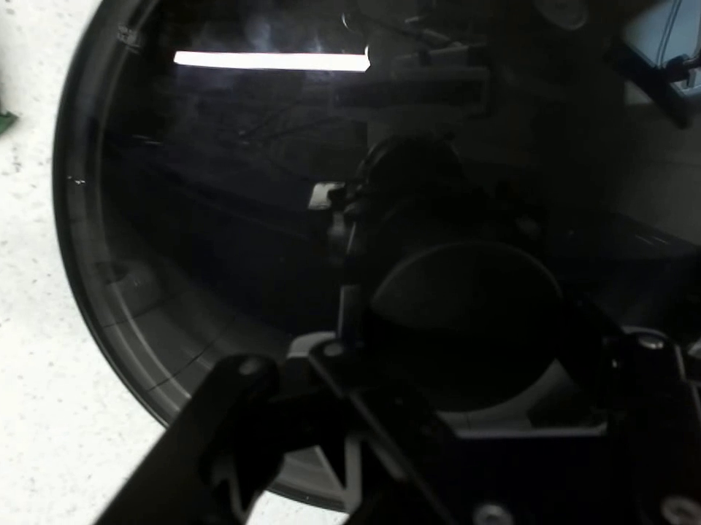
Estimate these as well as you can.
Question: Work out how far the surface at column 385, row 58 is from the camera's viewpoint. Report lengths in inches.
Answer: 8.9 inches

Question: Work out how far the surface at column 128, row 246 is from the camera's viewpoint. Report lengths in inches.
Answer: 8.9 inches

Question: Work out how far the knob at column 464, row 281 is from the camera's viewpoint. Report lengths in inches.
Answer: 5.8 inches

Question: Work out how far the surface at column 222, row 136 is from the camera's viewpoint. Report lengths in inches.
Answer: 9.3 inches

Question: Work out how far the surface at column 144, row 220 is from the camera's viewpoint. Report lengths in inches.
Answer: 9.2 inches

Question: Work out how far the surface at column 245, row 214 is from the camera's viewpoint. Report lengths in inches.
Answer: 9.8 inches

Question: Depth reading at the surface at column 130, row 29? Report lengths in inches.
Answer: 7.2 inches

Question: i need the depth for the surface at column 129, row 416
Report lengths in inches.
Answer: 12.5 inches

